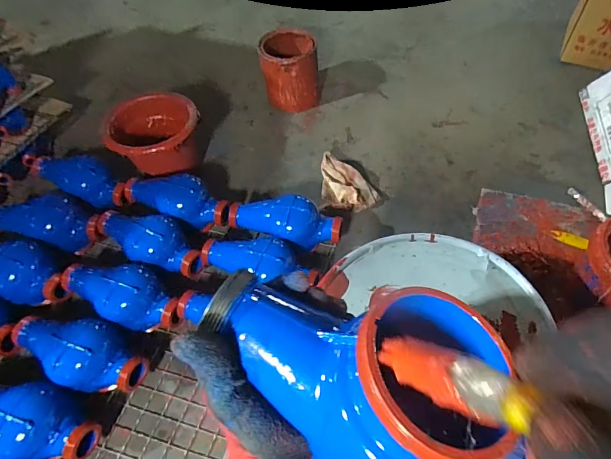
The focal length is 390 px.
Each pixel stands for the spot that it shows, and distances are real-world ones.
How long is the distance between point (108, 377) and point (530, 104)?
122.0cm

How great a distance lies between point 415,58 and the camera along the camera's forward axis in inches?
49.08

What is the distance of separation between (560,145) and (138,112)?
1106 mm

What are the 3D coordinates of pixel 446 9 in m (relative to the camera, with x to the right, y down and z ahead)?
(0.501, -0.775, 1.332)

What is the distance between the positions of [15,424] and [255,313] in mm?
628

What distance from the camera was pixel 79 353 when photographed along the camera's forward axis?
0.72 m

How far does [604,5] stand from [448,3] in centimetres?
52.0

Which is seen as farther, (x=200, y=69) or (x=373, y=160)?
(x=200, y=69)

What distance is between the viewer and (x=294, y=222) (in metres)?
0.83

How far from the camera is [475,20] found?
1.27m

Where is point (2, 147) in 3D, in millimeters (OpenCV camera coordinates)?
(-771, -210, 1089)

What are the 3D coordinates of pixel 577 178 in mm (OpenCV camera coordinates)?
(677, -126, 904)

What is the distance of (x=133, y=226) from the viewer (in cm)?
84.6

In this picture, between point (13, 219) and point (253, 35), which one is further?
point (253, 35)

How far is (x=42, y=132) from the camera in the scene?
1.16 m

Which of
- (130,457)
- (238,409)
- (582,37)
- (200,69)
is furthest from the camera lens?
(200,69)

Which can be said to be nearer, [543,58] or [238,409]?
[238,409]

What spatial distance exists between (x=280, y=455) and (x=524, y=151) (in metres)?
1.01

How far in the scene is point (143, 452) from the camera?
71.7cm

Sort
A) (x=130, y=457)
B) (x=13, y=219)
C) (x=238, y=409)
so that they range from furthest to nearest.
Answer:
(x=13, y=219), (x=130, y=457), (x=238, y=409)

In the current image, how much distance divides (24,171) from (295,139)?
752 millimetres

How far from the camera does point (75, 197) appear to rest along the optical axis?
0.96 meters

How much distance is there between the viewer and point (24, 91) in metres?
1.04
